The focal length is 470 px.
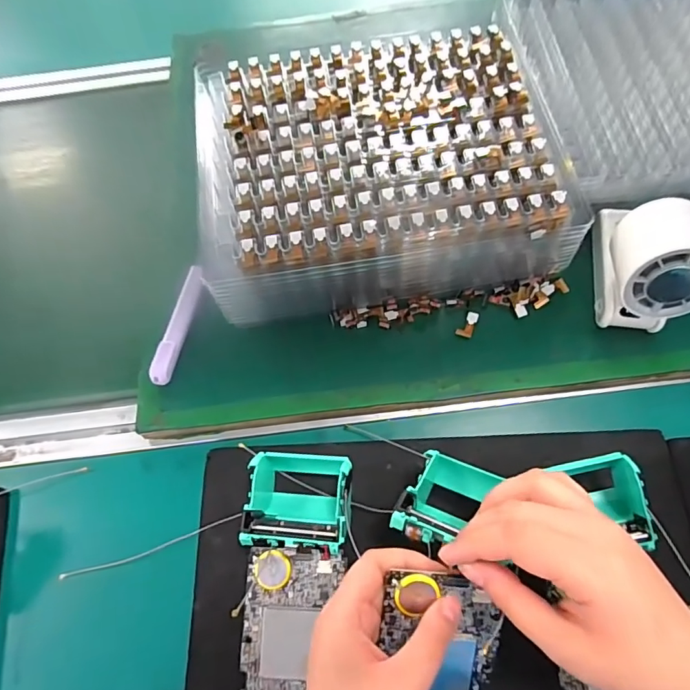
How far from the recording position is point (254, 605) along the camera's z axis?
0.983 ft

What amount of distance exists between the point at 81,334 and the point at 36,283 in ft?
0.213

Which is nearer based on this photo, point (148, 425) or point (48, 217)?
point (148, 425)

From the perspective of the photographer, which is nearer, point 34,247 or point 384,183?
point 384,183

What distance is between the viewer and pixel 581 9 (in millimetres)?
510

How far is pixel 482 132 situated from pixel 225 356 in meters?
0.275

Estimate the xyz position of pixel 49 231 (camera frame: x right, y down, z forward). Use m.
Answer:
(-0.314, -0.118, 0.527)

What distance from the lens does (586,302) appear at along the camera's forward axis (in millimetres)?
380

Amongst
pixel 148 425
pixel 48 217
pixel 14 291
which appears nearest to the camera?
pixel 148 425

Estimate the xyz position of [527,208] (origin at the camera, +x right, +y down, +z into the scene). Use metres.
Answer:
(0.135, -0.099, 0.346)

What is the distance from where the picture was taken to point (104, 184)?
1.959 feet

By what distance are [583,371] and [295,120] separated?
0.311 meters

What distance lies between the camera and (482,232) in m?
0.346

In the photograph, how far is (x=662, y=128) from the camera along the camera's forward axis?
0.428 metres

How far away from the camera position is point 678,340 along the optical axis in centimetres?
36.4

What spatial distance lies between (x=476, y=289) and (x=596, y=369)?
11.4 cm

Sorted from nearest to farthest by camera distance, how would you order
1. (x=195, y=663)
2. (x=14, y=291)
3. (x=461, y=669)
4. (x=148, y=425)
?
(x=461, y=669) → (x=195, y=663) → (x=148, y=425) → (x=14, y=291)

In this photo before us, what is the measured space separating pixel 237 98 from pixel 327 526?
1.183ft

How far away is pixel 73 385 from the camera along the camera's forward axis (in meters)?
0.516

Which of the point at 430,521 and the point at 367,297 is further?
the point at 367,297

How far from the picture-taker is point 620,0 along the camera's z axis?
0.517 meters

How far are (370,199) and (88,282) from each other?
14.31 inches

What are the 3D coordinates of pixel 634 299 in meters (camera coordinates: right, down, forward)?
(0.202, -0.031, 0.318)
